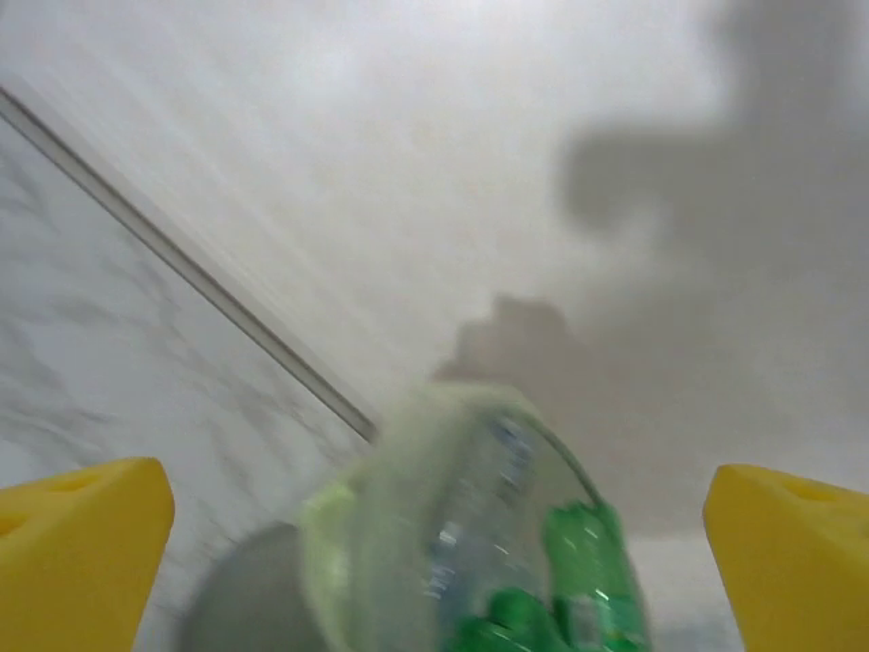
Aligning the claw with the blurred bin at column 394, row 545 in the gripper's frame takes 2.1 centimeters to the left and 14.3 centimeters down.
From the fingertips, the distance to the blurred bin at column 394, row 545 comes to 17.6 centimeters.
